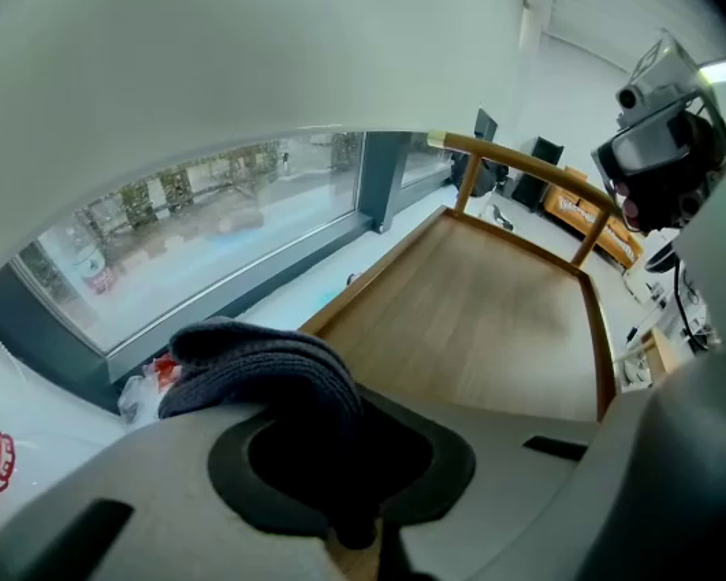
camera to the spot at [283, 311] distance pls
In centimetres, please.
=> approximately 48.0 centimetres
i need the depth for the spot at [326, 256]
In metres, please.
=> approximately 0.624 metres
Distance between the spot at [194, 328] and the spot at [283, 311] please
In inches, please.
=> approximately 16.7 inches
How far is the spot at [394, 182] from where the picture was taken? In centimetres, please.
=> approximately 62.7 centimetres
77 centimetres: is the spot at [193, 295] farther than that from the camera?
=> no
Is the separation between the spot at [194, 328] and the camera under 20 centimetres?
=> yes
